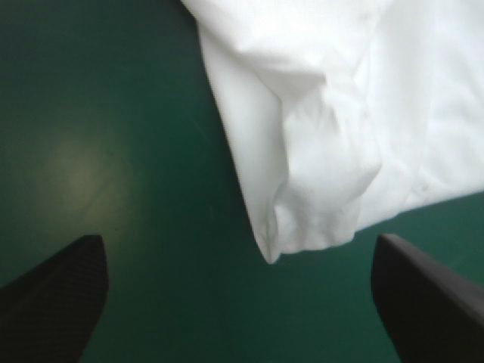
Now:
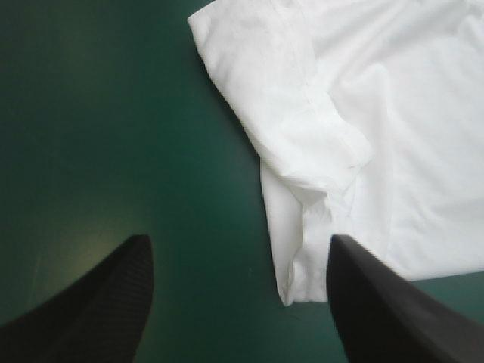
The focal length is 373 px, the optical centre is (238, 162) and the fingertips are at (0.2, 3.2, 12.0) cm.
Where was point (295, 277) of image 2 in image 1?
[280, 228]
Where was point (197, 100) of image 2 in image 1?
out of view
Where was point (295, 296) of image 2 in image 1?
[282, 248]
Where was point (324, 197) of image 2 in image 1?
[320, 84]
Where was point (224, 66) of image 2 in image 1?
out of view
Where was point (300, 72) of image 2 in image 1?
out of view
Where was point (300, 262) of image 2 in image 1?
[286, 205]
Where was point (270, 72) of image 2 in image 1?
out of view
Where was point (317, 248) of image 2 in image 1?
[313, 183]
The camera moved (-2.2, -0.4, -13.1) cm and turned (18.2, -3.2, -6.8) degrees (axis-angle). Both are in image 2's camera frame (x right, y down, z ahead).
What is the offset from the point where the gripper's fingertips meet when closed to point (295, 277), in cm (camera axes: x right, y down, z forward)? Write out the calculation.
Match in image 1: (280, 228)
Lens distortion: small
With the camera's turn undone = (280, 228) rotated by (-18.2, 3.2, 6.8) degrees = (291, 370)
Shift in y = 370 - 277 = 93 px
Pixels from centre = 370 - 162 = 208 px
Depth = (focal length × move down - pixels from centre × move ahead) / shift = (373 × (-0.4) - 208 × (-13.1)) / 93 = (-149.2 - (-2724.8)) / 93 = 2575.6 / 93 = 27.7 cm
Right of the camera = (x - centre x) × depth / focal length = (295 - 238) × 27.7 / 373 = 4.2 cm
Down from the camera = (y - centre y) × depth / focal length = (277 - 162) × 27.7 / 373 = 8.5 cm
From the fingertips = (right, down, depth) - fingertips = (4.2, 8.5, 27.7) - (0.2, 3.2, 12.0) = (4.0, 5.3, 15.7) cm
Between the fingers? no
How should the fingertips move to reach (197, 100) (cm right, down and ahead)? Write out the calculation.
Match in image 1: out of view, so can't triangulate
Depth ≈ 34.3 cm
Right of the camera = (x - centre x) × depth / focal length = (197 - 238) × 34.3 / 373 = -3.8 cm
Down from the camera = (y - centre y) × depth / focal length = (100 - 162) × 34.3 / 373 = -5.7 cm
From the fingertips = (right, down, depth) - fingertips = (-3.8, -5.7, 34.3) - (0.2, 3.2, 12.0) = (-4.0, -8.9, 22.3) cm
Between the fingers? no
